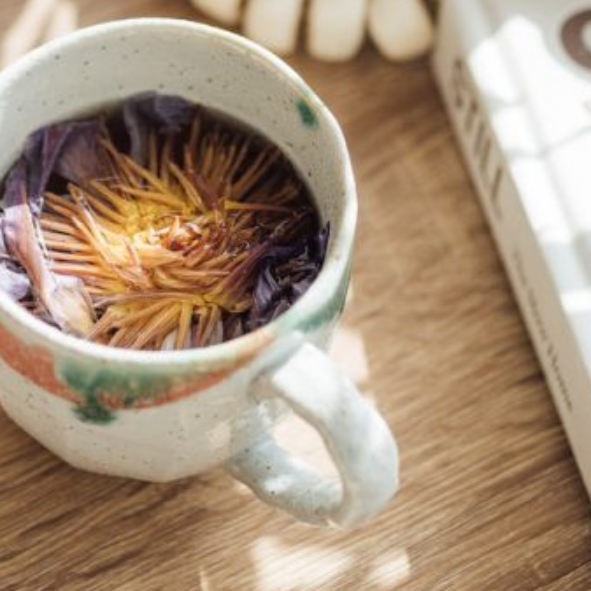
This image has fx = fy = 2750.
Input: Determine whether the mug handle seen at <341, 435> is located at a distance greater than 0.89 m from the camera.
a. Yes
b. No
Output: b.
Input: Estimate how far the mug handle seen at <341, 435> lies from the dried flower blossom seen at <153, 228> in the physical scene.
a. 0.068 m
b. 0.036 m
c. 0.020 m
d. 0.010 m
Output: a.
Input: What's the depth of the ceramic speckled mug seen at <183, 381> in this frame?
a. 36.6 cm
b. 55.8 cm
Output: b.
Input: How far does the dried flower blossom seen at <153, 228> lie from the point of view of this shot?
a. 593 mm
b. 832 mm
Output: a.
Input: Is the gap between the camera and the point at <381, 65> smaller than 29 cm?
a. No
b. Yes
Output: a.
